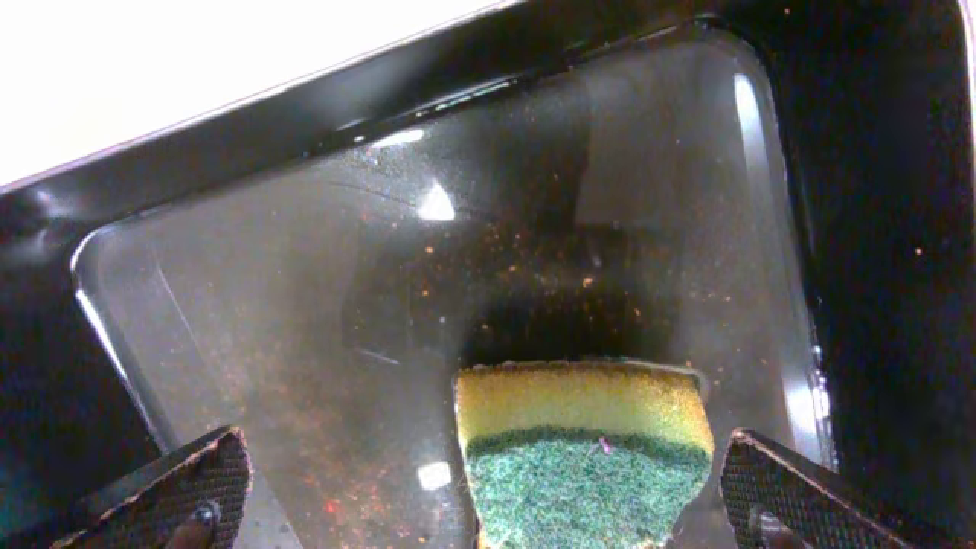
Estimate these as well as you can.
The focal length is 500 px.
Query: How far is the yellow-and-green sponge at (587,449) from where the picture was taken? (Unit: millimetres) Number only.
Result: 104
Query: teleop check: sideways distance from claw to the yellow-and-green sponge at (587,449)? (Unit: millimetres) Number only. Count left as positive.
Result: -22
